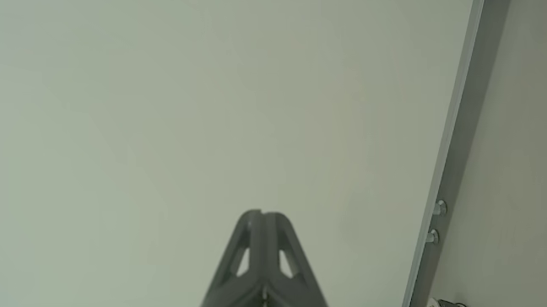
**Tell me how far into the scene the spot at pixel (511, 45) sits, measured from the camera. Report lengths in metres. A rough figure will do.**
That's 0.75 metres.

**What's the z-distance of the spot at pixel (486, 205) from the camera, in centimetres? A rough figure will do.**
The spot at pixel (486, 205) sits about 83 centimetres away.

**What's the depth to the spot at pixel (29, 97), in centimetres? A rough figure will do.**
Somewhere near 71 centimetres.

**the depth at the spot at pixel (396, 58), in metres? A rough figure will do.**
The camera is 0.76 metres from the spot at pixel (396, 58).

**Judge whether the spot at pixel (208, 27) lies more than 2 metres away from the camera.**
Nope

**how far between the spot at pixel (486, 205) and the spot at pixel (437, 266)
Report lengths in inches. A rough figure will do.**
Approximately 10 inches.

